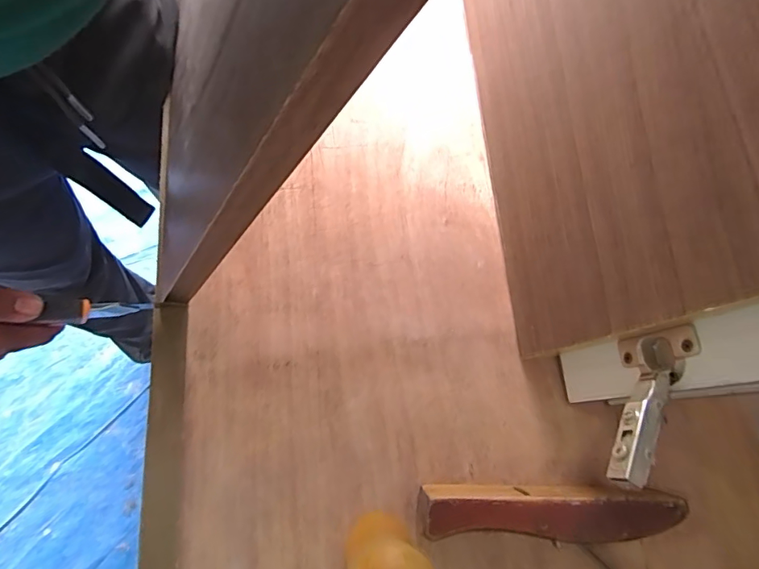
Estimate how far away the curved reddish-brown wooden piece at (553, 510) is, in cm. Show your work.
Edge pixels: (416, 511), (685, 518)
Actual size: about 20.5 cm
Apparent size = sqrt((685 - 416)^2 + (518 - 511)^2) = 269 px
Focal length: about 470 px
Depth = focal length * actual size / apparent size = 470 * 20.5 / 269 = 35.8 cm
